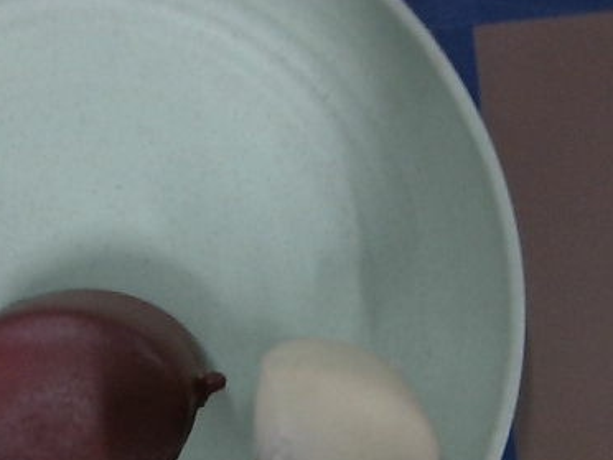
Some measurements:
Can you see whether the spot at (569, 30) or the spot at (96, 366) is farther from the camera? The spot at (569, 30)
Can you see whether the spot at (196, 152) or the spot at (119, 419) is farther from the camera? The spot at (196, 152)
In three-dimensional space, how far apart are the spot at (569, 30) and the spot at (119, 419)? Roughly 13.9 cm
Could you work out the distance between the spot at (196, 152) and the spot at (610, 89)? Roughly 10.2 cm
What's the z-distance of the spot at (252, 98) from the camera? Roughly 18.3 cm
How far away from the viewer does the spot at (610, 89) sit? Roughly 19.0 cm
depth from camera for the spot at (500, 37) Roughly 18.8 cm
